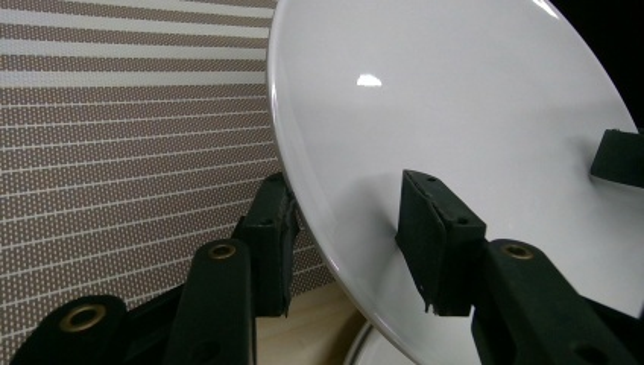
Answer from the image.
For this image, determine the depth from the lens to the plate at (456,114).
It's about 139mm away.
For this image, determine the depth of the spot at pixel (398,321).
It's about 85mm away.
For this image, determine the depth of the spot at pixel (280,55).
It's about 92mm away.
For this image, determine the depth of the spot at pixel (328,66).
It's about 101mm away.
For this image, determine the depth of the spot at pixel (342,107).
It's about 102mm away.
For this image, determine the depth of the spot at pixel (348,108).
It's about 103mm away.
